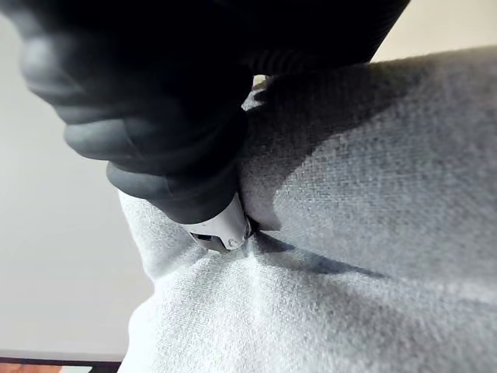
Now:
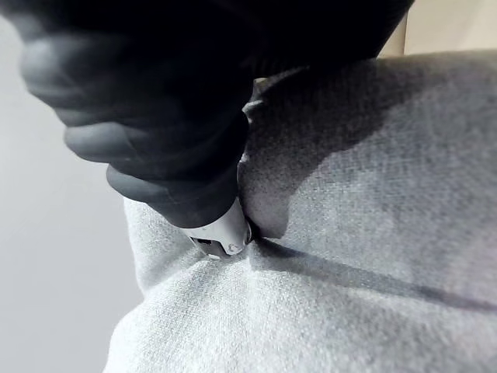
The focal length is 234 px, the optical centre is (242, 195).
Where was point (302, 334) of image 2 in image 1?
moved
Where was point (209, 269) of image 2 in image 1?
moved
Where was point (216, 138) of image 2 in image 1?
on the gripper
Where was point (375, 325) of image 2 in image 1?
moved
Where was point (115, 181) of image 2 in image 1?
on the gripper
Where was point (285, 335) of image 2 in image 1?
moved
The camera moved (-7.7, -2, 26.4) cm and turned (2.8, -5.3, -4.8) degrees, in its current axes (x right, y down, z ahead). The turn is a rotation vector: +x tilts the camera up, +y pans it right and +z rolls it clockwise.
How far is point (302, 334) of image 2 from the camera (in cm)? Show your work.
Same point in image 1: it moved, so can't triangulate
Depth by eye ≈ 7.4 cm
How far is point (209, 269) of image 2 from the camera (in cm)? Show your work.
Same point in image 1: it moved, so can't triangulate
Depth by eye ≈ 10.8 cm
